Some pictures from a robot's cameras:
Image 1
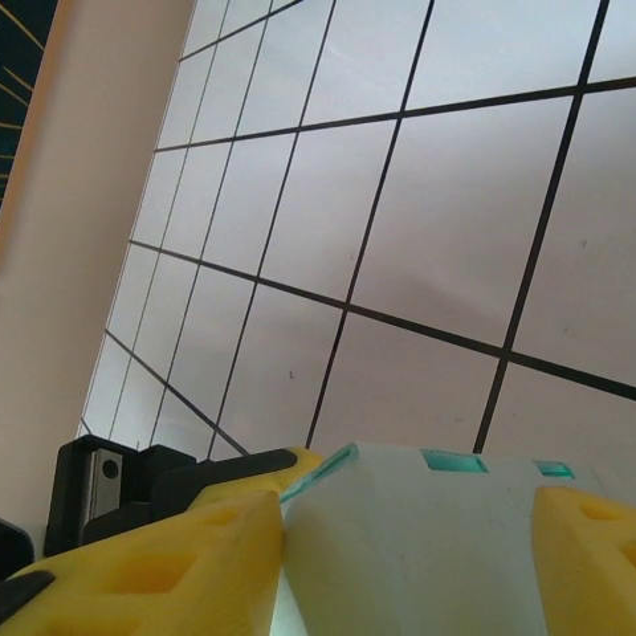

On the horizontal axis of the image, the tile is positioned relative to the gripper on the right.
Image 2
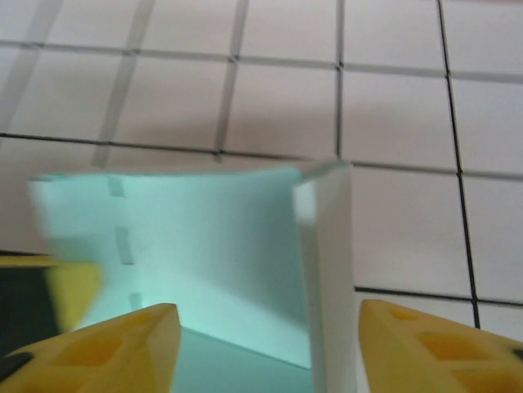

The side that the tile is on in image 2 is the right.
